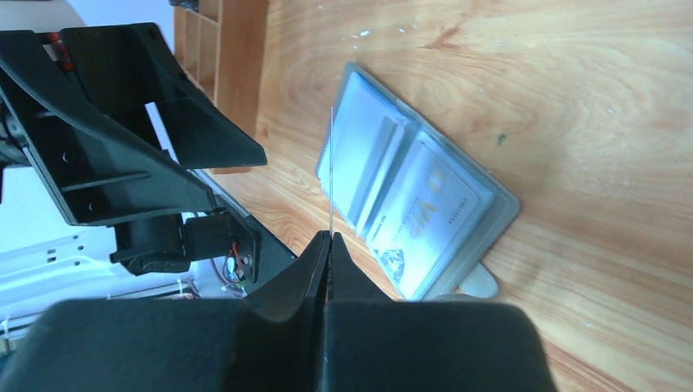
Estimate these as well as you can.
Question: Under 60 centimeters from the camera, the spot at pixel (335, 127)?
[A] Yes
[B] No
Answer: A

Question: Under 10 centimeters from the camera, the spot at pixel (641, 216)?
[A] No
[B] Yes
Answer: A

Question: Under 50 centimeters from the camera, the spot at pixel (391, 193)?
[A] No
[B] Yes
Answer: B

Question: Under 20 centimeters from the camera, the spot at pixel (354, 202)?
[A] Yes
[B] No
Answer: B

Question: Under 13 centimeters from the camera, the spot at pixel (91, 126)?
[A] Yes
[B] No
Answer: B

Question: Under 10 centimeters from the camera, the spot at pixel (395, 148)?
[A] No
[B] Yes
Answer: A

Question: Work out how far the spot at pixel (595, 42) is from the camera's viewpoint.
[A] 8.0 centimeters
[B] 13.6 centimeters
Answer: B

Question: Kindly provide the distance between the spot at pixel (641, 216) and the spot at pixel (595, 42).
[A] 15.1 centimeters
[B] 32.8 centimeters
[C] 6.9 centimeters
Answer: C

